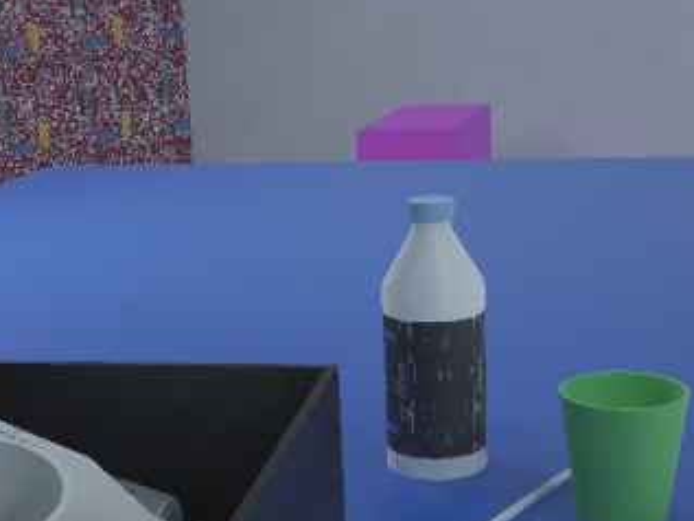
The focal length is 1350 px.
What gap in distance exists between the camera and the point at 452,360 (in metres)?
0.891

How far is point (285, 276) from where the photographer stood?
1515mm

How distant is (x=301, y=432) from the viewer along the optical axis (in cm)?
66.1

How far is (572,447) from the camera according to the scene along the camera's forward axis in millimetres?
816
